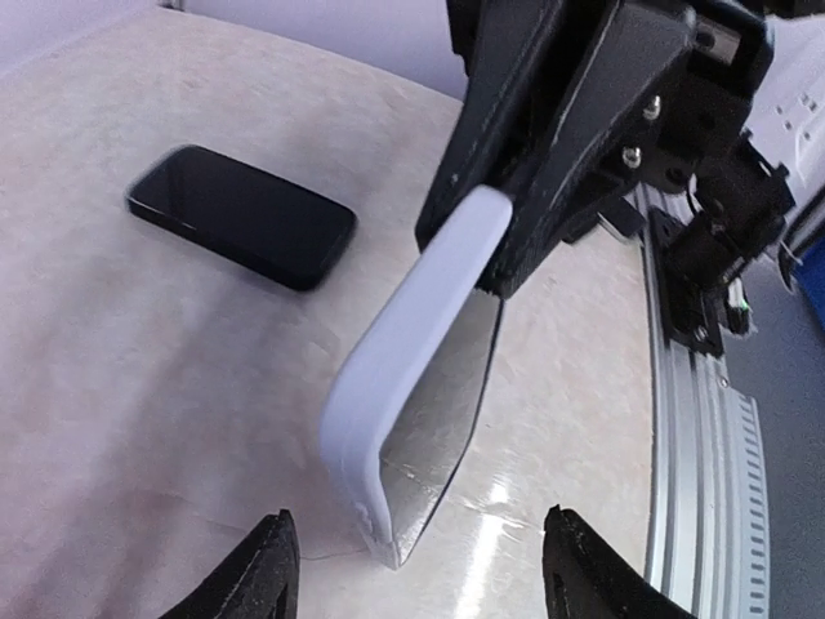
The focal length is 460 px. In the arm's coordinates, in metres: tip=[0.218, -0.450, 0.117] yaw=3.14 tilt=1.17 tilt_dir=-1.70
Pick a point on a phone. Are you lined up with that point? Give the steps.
Phone: pixel (245, 213)
Spot straight below the gripper: (350, 579)
Offset right in the picture ≈ -0.084 m
Offset up in the picture ≈ 0.202 m
Picture right, in the arm's axes = (cos(yaw), sin(yaw)) = (cos(3.14), sin(3.14)) = (-1.000, 0.002)
Picture up, in the arm's axes = (-sin(yaw), cos(yaw)) = (-0.002, -1.000)
Move = offset right × picture right + offset up × picture up = -0.084 × (-1.000, 0.002) + 0.202 × (-0.002, -1.000) = (0.084, -0.202) m
Target = tip + move = (0.218, -0.450) + (0.084, -0.202) = (0.302, -0.652) m
Length of the move = √(0.084² + (-0.202)²) = 0.219 m
Lined up (within 0.02 m)? 0.219 ≥ 0.02, so no
